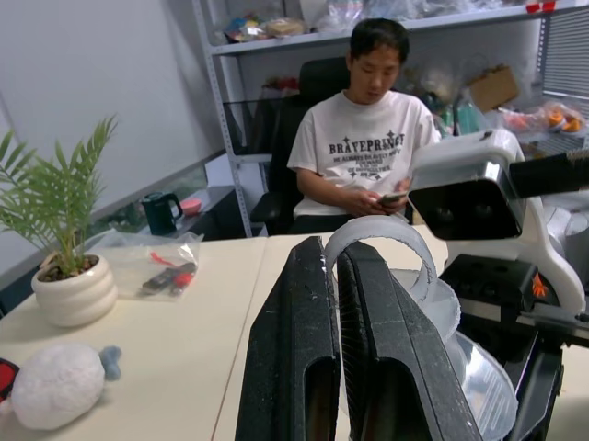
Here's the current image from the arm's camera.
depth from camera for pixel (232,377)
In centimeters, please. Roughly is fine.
40 centimetres
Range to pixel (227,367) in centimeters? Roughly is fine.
41 centimetres
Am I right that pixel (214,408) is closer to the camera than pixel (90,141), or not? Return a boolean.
true
